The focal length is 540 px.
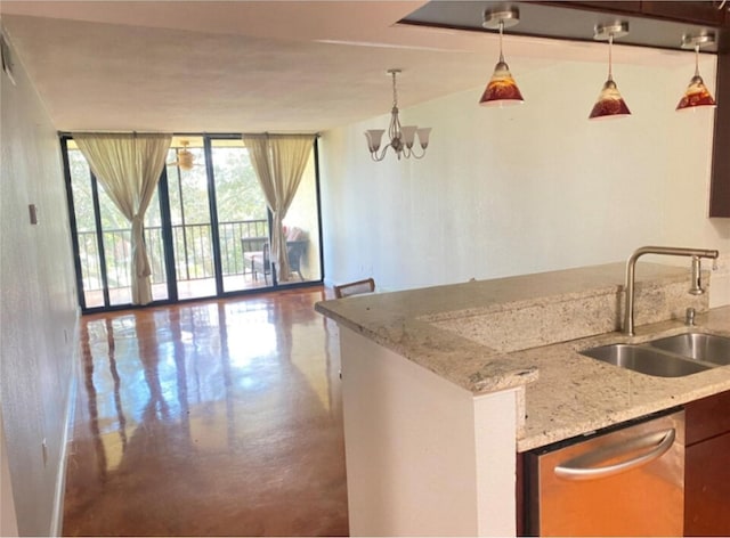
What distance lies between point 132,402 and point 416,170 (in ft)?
11.3

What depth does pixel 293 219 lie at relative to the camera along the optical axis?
8.69 m

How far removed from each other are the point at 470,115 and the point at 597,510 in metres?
3.81

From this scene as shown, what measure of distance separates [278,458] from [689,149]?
8.78 ft

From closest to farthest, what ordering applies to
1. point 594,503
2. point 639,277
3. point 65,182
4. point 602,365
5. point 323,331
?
point 594,503, point 602,365, point 639,277, point 323,331, point 65,182

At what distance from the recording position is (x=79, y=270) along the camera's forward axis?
7.17 meters

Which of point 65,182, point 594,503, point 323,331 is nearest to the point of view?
point 594,503

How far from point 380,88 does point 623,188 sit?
6.94ft

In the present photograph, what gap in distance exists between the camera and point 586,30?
2.13 m

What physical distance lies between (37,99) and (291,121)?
2830mm

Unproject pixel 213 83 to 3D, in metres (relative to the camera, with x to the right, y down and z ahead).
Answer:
(-1.14, -1.40, 4.08)

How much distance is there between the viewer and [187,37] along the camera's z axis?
114 inches

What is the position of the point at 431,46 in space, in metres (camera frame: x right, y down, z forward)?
(0.28, -0.92, 2.25)

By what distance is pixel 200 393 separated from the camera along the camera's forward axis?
4109 mm

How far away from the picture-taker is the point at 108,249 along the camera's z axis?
731cm

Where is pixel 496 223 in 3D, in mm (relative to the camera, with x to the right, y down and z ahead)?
(1102, -377, 4531)

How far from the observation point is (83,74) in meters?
3.65

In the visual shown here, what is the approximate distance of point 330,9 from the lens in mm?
1764

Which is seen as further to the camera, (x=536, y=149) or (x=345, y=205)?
(x=345, y=205)

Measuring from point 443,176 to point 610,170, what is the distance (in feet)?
6.35

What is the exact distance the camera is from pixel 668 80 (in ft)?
9.46

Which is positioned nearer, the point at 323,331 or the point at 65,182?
the point at 323,331

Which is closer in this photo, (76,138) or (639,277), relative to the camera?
(639,277)
